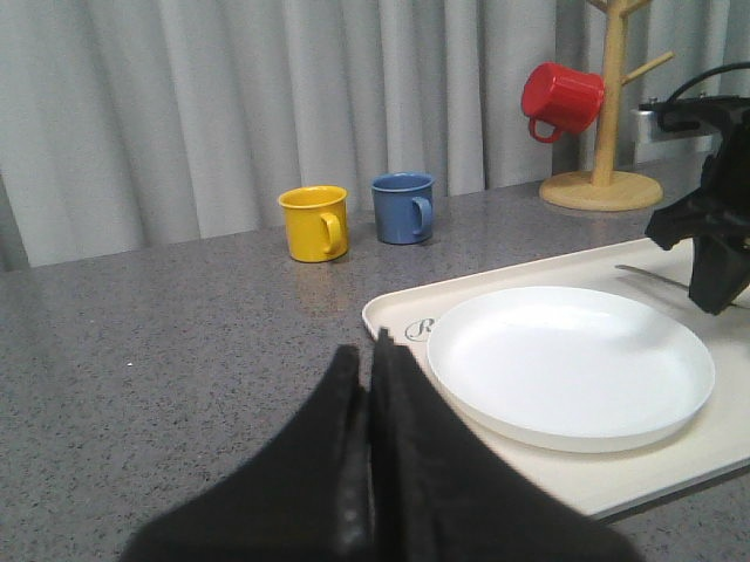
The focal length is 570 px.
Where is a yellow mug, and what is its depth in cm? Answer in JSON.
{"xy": [316, 207], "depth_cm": 60.2}
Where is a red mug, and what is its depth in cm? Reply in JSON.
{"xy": [564, 96], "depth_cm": 67.2}
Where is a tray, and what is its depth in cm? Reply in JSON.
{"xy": [600, 485], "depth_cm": 30.9}
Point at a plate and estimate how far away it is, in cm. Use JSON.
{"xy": [558, 368], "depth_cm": 40.6}
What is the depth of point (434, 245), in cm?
65.5
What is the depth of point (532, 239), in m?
0.64
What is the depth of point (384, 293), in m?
0.55
